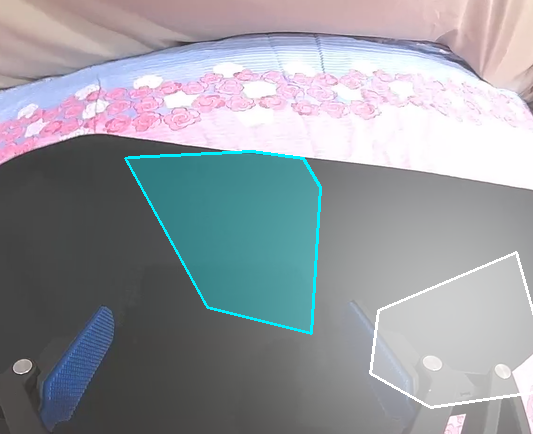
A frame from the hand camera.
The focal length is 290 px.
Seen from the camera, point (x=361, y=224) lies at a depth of eighteen centimetres.
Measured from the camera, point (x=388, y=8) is thirty centimetres away.
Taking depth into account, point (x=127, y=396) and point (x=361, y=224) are seventeen centimetres apart.
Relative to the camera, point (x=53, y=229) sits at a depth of fifteen centimetres.
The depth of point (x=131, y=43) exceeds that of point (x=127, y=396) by twenty-two centimetres.
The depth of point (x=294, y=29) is thirty-five centimetres.
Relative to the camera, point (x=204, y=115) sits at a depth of twenty-seven centimetres.
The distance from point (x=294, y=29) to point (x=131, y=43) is twenty-four centimetres.
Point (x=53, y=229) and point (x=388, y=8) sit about forty-six centimetres from each other.
